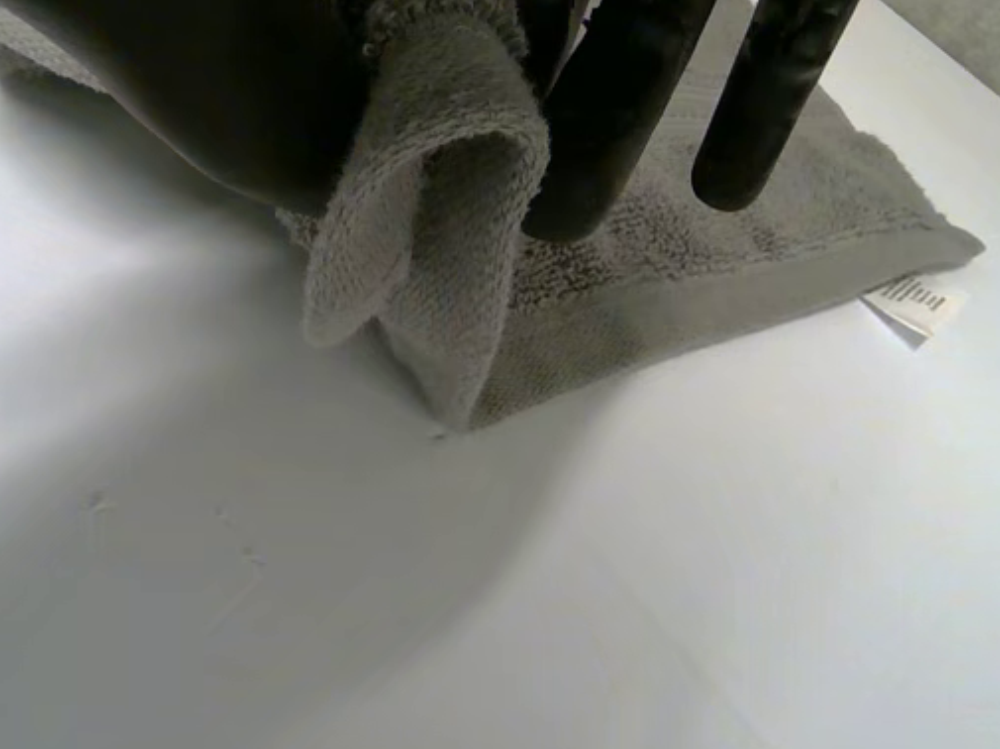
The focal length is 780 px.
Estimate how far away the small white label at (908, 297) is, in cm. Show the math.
Physical span ≈ 2.0 cm
Endpoints: (893, 282), (936, 325)
Apparent span = √((936 − 893)² + (325 − 282)²) = 61 px
Distance = focal length × physical span ÷ apparent span = 780 × 2.0 ÷ 61 = 25.6 cm
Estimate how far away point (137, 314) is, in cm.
14.3
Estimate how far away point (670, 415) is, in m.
0.19
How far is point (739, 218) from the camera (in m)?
0.25
